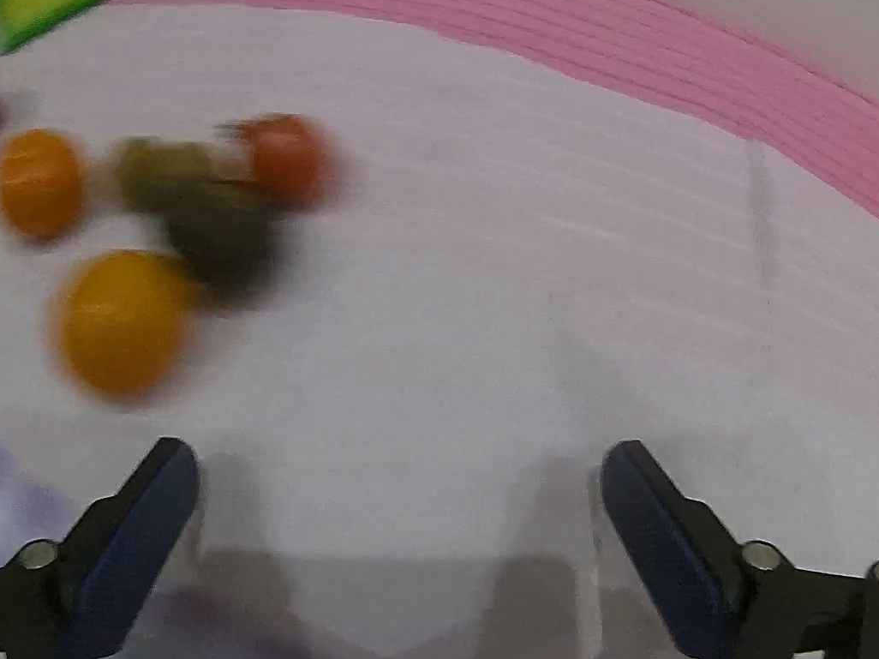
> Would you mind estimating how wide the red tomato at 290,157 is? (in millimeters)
about 25 mm
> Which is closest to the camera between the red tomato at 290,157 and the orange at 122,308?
the orange
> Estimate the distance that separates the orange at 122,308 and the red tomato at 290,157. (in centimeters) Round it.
about 7 cm
